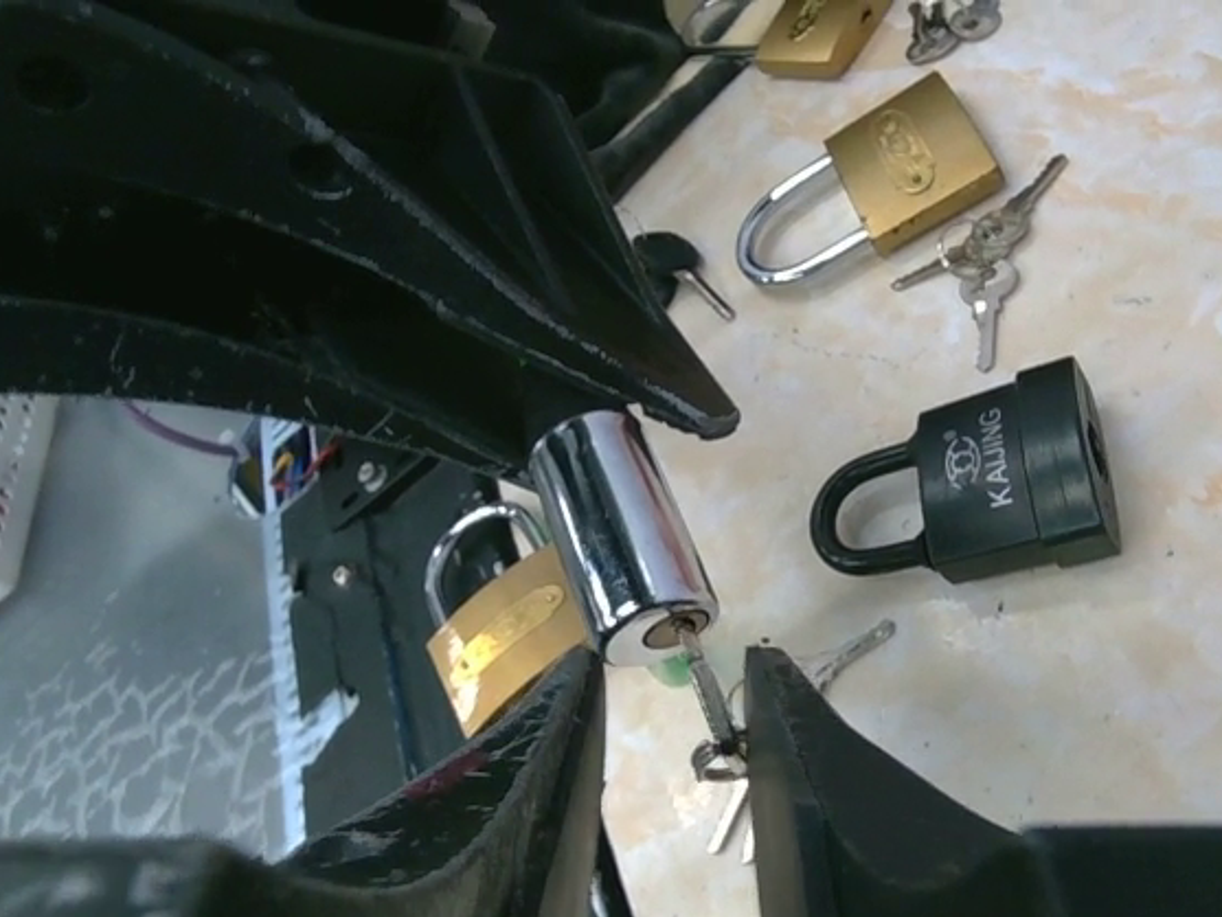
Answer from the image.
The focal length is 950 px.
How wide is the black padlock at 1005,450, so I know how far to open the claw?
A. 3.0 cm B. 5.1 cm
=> B
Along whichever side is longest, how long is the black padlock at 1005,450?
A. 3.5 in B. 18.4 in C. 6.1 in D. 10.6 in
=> A
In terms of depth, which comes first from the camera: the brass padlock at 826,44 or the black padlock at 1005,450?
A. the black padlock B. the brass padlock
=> A
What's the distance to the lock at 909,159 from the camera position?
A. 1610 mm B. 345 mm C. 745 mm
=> B
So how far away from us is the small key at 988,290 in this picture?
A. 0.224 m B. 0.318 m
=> B
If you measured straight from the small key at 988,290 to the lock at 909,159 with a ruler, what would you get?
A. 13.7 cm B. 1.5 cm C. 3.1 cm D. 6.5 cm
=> D
